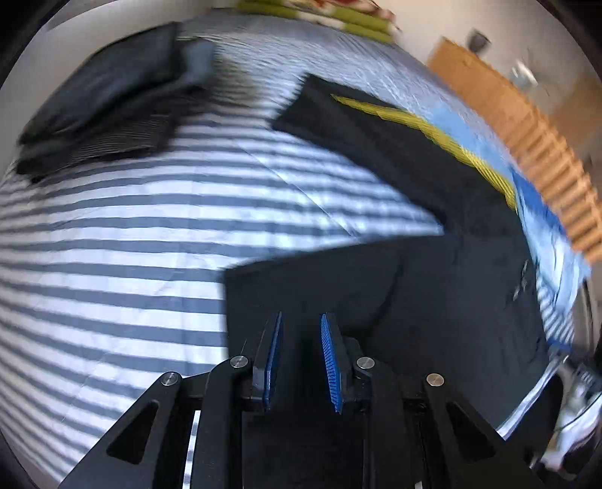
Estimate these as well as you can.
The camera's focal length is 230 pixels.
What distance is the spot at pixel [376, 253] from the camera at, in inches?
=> about 6.3 inches
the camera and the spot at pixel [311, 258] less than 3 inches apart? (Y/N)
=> N
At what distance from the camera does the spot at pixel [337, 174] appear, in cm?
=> about 18.8 centimeters
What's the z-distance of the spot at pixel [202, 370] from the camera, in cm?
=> about 10.7 centimeters
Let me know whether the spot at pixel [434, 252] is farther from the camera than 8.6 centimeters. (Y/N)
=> Y
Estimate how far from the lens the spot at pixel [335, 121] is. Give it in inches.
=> about 8.7 inches
